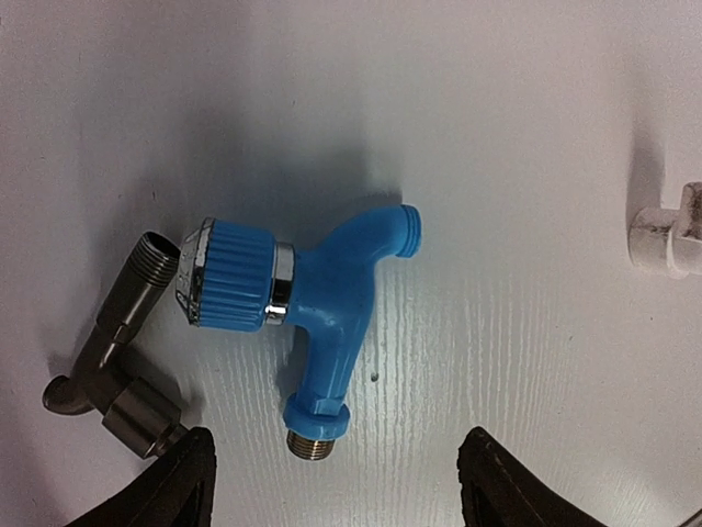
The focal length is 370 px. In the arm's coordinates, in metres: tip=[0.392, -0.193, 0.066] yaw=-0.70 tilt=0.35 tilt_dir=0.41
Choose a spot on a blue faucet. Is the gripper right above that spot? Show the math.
Blue faucet: at (242, 280)
Where the gripper would land: (324, 377)
Gap right in the image ≈ -0.026 m
Gap up in the image ≈ 0.042 m
Image right, in the arm's axes = (cos(yaw), sin(yaw)) = (cos(-0.70), sin(-0.70)) = (0.765, -0.644)
Image up, in the arm's axes = (-sin(yaw), cos(yaw)) = (0.644, 0.765)
Move = gap right × image right + gap up × image up = -0.026 × (0.765, -0.644) + 0.042 × (0.644, 0.765) = (0.007, 0.049) m
New position = tip + move = (0.392, -0.193) + (0.007, 0.049) = (0.399, -0.144) m
Length of the move = √(0.007² + 0.049²) = 0.049 m
Lined up (within 0.02 m)? 0.049 ≥ 0.02, so no
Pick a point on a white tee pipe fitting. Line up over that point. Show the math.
White tee pipe fitting: at (664, 235)
Where the gripper would land: (324, 377)
Gap right in the image ≈ 0.173 m
Gap up in the image ≈ 0.055 m
Image right, in the arm's axes = (cos(yaw), sin(yaw)) = (cos(-0.70), sin(-0.70)) = (0.765, -0.644)
Image up, in the arm's axes = (-sin(yaw), cos(yaw)) = (0.644, 0.765)
Move = gap right × image right + gap up × image up = 0.173 × (0.765, -0.644) + 0.055 × (0.644, 0.765) = (0.168, -0.069) m
New position = tip + move = (0.392, -0.193) + (0.168, -0.069) = (0.560, -0.262) m
Length of the move = √(0.168² + (-0.069)²) = 0.182 m
Lined up to begin with (within 0.02 m)? 0.182 ≥ 0.02, so no
